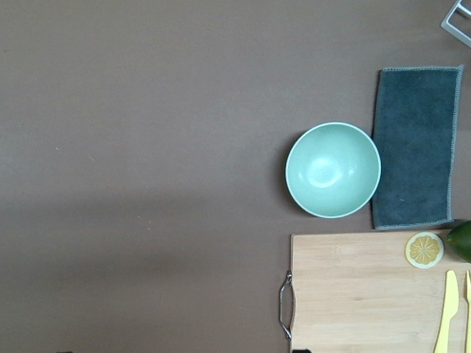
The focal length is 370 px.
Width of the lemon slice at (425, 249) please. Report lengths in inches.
2.3 in
